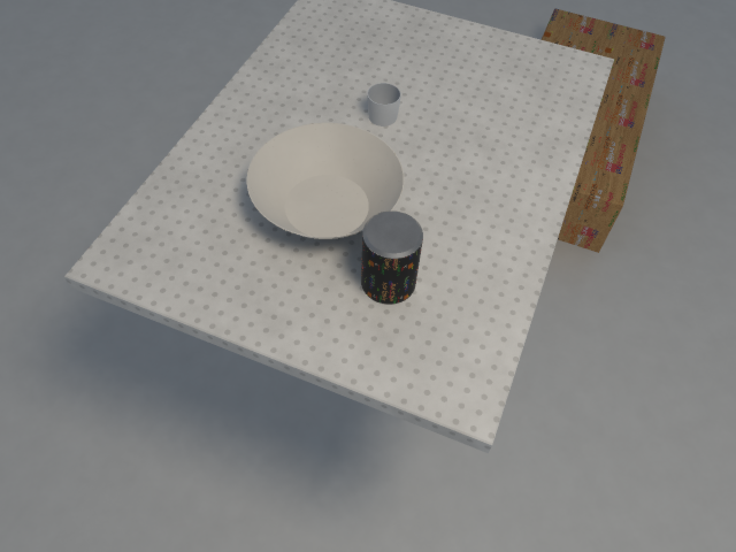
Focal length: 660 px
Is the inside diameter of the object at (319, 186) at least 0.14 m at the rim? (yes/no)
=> yes
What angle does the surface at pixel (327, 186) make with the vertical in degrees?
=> 90 deg
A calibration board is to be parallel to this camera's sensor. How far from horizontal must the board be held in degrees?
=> 35 deg
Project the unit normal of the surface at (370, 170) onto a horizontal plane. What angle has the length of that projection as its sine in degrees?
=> 52 deg
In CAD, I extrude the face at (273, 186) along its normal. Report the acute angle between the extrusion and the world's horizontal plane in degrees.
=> 38 deg
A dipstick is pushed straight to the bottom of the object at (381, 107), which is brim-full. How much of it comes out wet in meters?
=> 0.04 m
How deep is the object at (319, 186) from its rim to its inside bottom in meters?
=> 0.06 m
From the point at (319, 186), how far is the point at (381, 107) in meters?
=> 0.17 m
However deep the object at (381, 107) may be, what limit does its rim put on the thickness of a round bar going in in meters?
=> 0.05 m
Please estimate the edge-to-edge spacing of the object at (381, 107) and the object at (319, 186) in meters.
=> 0.08 m
